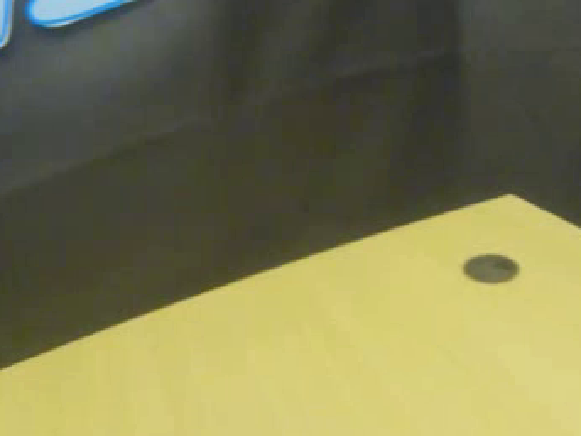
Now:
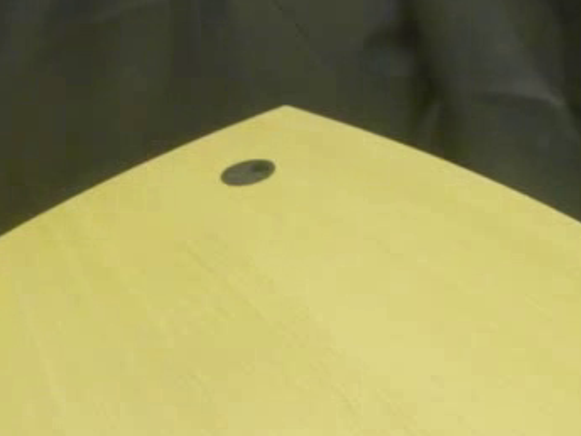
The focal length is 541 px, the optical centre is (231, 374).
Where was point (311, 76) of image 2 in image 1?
[536, 165]
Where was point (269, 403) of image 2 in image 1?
out of view
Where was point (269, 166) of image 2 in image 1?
[512, 265]
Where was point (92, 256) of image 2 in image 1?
[335, 328]
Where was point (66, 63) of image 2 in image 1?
[315, 115]
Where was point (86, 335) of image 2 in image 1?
[339, 418]
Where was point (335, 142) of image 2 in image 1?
[574, 243]
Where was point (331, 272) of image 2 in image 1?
out of view
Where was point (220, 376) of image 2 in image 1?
out of view
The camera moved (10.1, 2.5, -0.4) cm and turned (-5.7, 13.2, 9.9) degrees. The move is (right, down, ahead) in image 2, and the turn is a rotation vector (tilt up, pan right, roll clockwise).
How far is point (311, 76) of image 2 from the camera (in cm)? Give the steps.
In image 1: (536, 165)
Lens distortion: too large to triangulate
Depth ≈ 62.8 cm
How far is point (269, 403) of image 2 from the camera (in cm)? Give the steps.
In image 1: out of view, so can't triangulate
Depth ≈ 31.7 cm
